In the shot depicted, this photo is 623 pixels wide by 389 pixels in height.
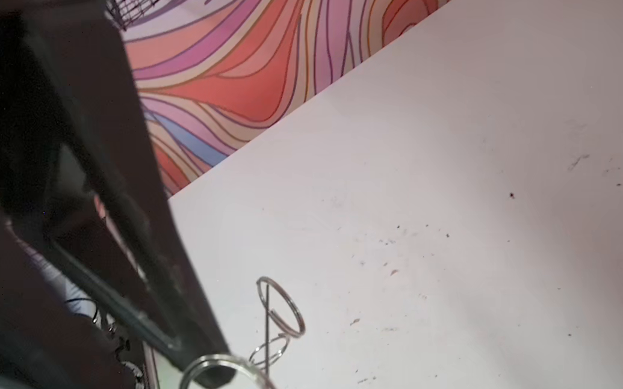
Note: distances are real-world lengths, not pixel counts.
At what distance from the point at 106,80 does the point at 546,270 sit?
0.412 meters

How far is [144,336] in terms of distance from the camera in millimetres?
93

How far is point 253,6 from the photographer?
579mm

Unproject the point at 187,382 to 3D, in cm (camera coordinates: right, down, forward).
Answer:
(-3.0, 4.3, 9.1)

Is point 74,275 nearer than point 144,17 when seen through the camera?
Yes

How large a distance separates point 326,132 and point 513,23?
0.871 ft

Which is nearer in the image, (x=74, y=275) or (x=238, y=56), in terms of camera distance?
(x=74, y=275)

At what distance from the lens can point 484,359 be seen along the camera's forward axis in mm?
365

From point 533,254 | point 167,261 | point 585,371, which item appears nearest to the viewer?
point 167,261

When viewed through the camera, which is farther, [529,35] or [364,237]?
[529,35]

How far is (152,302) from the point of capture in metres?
0.097

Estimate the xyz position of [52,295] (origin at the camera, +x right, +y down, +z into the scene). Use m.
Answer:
(-0.044, 0.016, 0.061)

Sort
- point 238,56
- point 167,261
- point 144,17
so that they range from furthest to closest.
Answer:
point 238,56 → point 144,17 → point 167,261

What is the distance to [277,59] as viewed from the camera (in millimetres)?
639

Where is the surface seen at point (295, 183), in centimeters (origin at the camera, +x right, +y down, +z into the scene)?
(-2.6, -1.1, 55.2)

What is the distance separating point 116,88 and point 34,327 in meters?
0.047

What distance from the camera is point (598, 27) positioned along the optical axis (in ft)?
1.780

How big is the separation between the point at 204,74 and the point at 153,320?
553 mm

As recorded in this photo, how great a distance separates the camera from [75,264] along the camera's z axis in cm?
9.9

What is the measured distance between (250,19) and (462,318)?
17.77 inches

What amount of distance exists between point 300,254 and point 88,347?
0.423 metres

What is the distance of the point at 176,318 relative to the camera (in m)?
0.083

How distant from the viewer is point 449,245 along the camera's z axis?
17.20 inches
